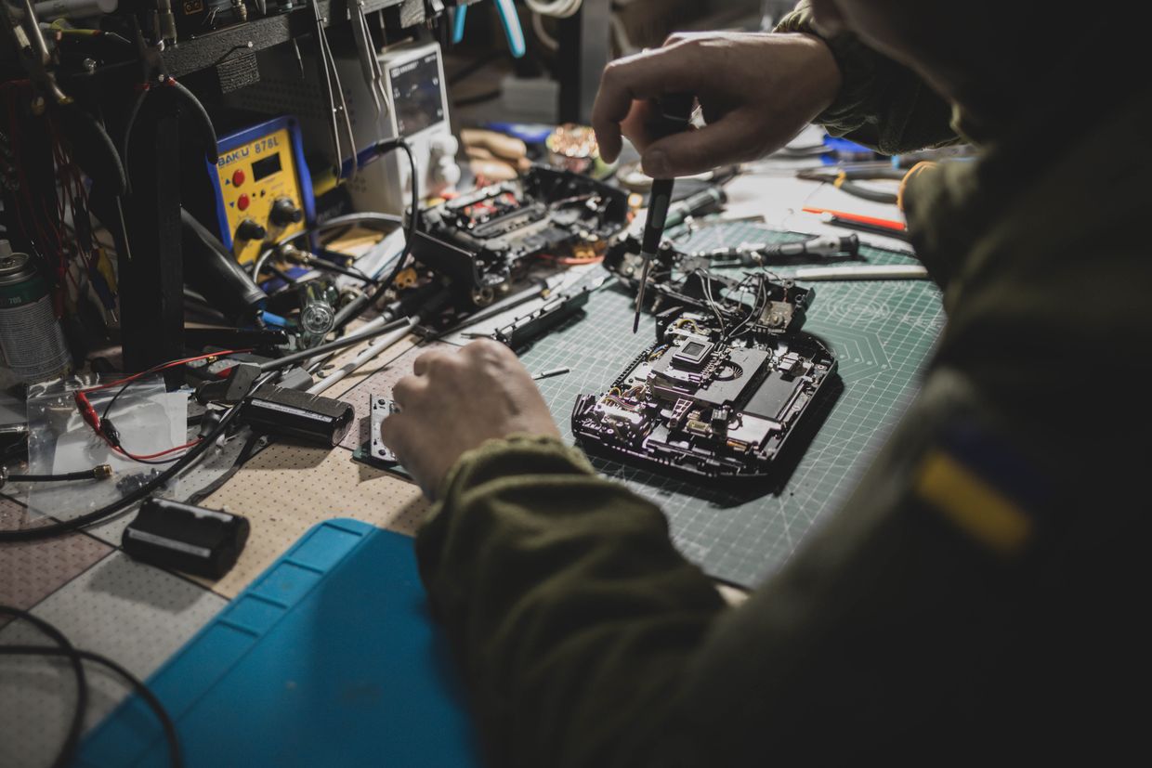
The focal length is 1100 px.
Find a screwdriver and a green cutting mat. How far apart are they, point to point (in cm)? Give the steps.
Screwdriver: pixel (661, 188), depth: about 69.5 cm
Green cutting mat: pixel (839, 446), depth: about 67.0 cm
Difference in the image plane: about 19.4 cm
Depth difference = 69.5 - 67.0 = 2.5 cm
Total distance = sqrt(difference in the image plane^2 + depth difference^2) = sqrt(19.4^2 + 2.5^2) = 19.6 cm
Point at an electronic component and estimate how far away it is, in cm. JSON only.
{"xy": [712, 389], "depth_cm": 67.7}
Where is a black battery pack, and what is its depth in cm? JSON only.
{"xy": [186, 538], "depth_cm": 58.7}
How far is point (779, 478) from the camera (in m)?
0.644
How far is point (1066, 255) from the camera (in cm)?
37.2
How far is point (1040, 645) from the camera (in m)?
0.379
